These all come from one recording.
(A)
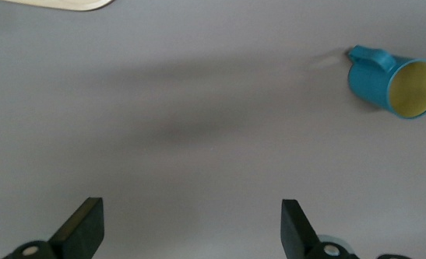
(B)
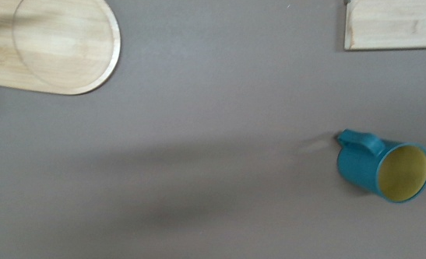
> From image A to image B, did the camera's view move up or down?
up
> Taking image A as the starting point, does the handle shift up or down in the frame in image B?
down
